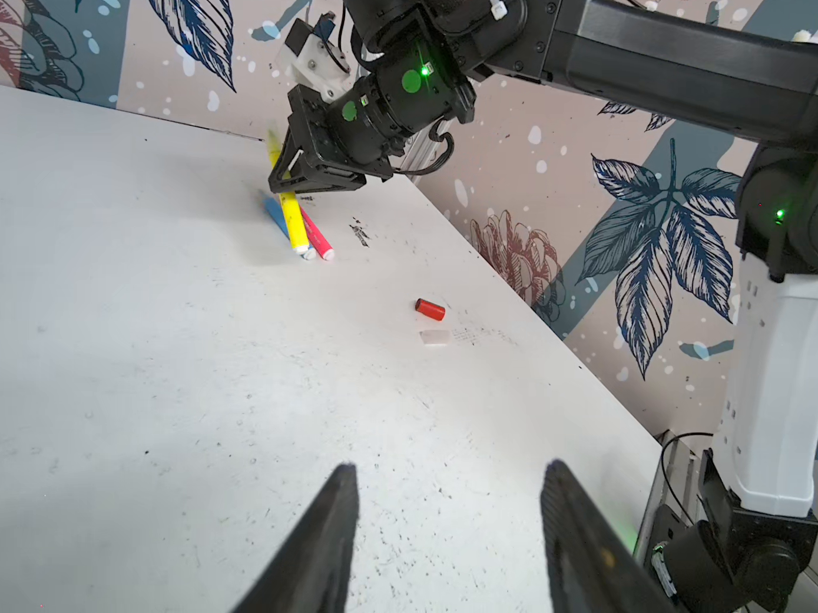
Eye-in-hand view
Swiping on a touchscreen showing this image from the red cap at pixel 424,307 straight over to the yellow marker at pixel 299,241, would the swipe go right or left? left
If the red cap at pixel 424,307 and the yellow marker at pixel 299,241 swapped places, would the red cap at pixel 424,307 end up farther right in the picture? no
